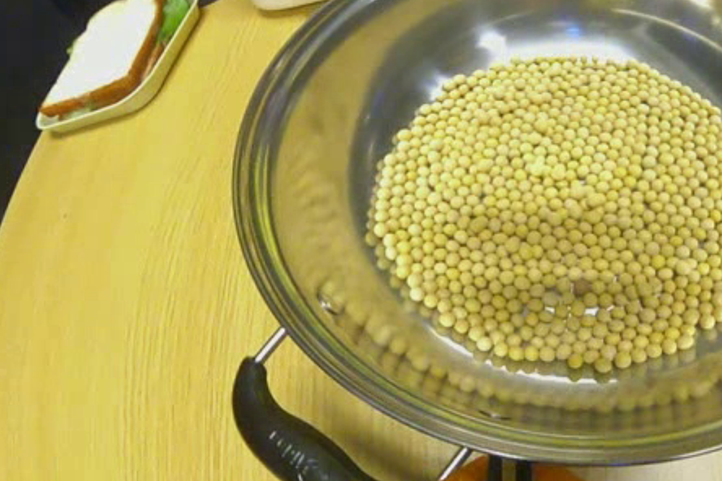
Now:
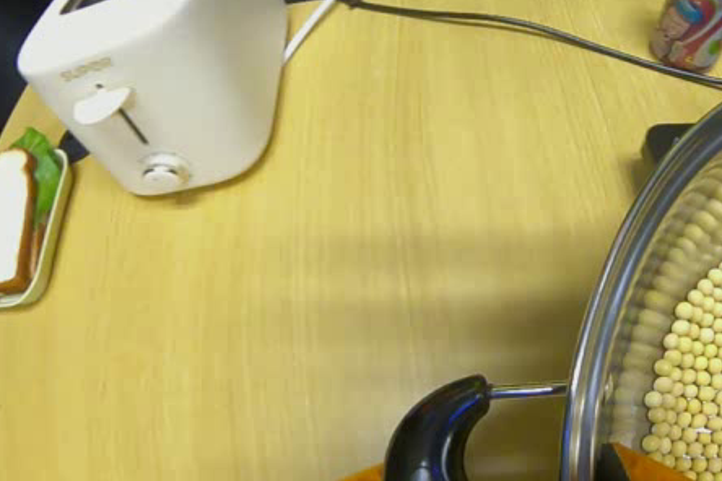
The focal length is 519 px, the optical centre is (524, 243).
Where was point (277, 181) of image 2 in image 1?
out of view
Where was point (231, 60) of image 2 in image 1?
out of view
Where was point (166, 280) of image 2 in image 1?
hidden
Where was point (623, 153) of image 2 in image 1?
out of view
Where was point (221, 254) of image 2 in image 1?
hidden
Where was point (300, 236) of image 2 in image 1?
hidden
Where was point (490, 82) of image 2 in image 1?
out of view
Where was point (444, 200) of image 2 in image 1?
hidden
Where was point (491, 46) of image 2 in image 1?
out of view
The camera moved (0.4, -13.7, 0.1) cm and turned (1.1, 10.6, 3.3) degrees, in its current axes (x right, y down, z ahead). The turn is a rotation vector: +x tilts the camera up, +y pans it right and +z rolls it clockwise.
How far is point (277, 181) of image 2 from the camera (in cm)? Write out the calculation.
Match in image 1: out of view, so can't triangulate
Depth by eye ≈ 29.8 cm
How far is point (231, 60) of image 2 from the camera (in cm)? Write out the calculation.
Match in image 1: out of view, so can't triangulate
Depth by eye ≈ 23.3 cm
